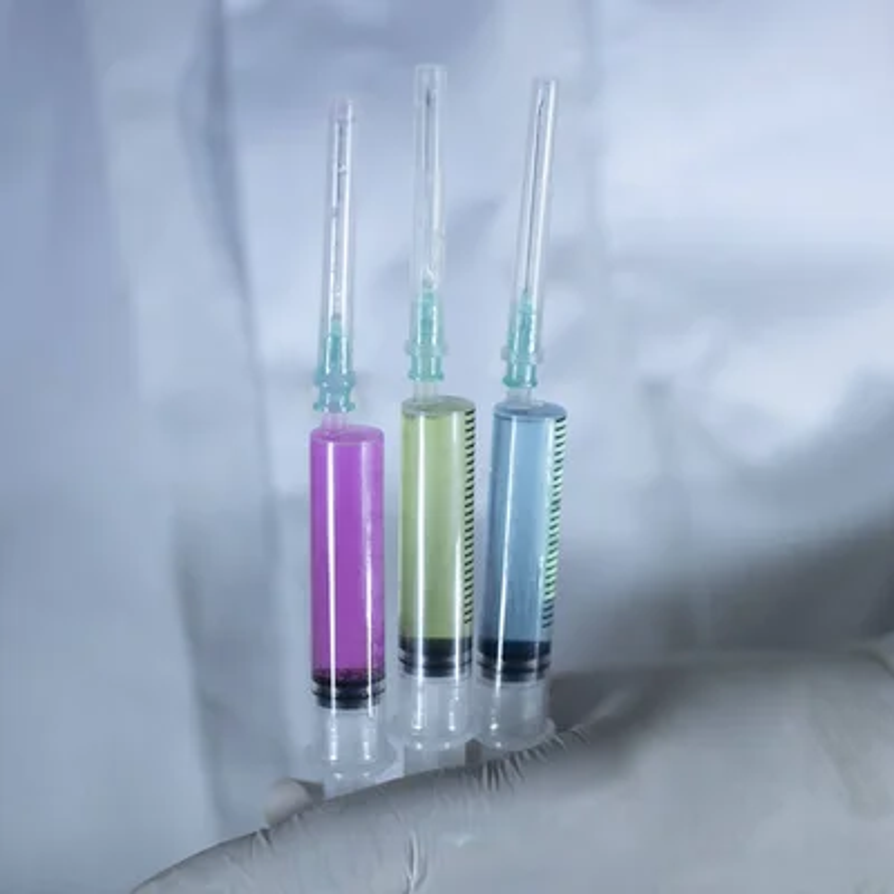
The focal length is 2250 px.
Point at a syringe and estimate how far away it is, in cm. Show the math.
Pixel: (436, 488)
Endpoints: (423, 65), (436, 763)
Size in pixels = √((436 - 423)² + (763 - 65)²) = 698 px
Real size ≈ 12.6 cm
Depth = focal length × real size / size in pixels = 2250 × 12.6 / 698 = 40.6 cm
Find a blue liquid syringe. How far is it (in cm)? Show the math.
Pixel: (524, 490)
Endpoints: (510, 752), (544, 81)
Size in pixels = √((544 - 510)² + (752 - 81)²) = 672 px
Real size ≈ 12.3 cm
Depth = focal length × real size / size in pixels = 2250 × 12.3 / 672 = 41.2 cm
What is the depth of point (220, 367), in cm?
42.1
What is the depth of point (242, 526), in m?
0.429
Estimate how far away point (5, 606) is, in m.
0.430
